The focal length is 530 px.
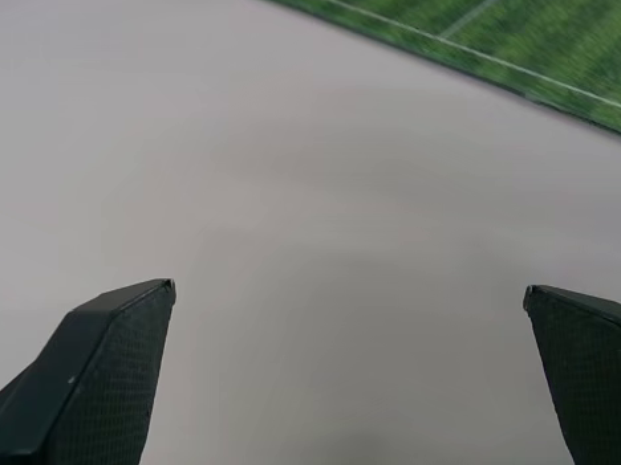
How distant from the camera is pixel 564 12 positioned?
0.26m

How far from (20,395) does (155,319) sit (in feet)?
0.10

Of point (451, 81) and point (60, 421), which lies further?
point (451, 81)

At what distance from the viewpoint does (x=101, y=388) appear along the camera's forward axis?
0.07 meters

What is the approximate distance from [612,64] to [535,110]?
1.86 inches

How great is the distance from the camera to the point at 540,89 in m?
0.22

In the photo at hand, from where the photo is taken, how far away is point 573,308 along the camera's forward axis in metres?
0.09

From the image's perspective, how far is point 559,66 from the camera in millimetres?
228

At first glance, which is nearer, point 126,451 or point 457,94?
point 126,451

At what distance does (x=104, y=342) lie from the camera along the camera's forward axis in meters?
0.07

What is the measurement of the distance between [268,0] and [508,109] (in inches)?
6.30

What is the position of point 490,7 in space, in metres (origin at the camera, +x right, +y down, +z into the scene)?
(0.091, -0.114, 0.269)

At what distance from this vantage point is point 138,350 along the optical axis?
0.08 m

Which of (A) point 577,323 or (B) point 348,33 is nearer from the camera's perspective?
(A) point 577,323

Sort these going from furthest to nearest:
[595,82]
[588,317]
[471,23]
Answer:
1. [471,23]
2. [595,82]
3. [588,317]

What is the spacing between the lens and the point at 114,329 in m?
0.07

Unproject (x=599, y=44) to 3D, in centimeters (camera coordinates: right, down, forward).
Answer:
(12.9, -8.4, 23.7)

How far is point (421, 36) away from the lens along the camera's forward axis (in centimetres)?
25.6

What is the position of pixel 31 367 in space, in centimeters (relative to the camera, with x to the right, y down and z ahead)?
(-3.5, 1.7, 6.3)

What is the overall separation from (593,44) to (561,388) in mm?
206

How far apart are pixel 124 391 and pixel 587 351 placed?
0.229 feet

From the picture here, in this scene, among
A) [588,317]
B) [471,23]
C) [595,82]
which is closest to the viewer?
[588,317]

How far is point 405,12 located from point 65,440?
26.7cm
